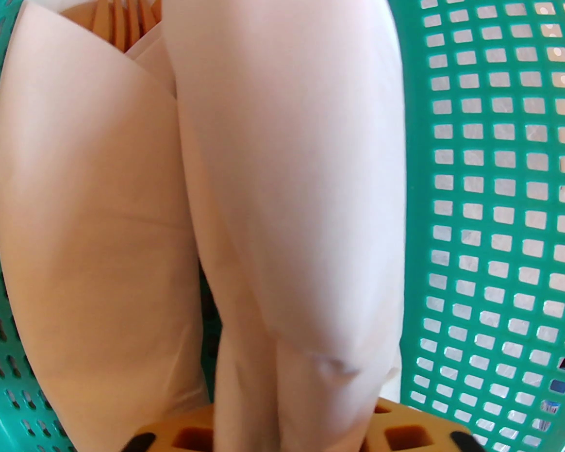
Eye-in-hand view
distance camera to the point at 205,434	6.6 centimetres
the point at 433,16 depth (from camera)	10.8 centimetres
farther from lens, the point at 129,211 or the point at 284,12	the point at 129,211
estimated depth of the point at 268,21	3.2 centimetres
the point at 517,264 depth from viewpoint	9.8 centimetres
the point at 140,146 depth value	6.5 centimetres
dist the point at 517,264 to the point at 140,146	12.8 centimetres
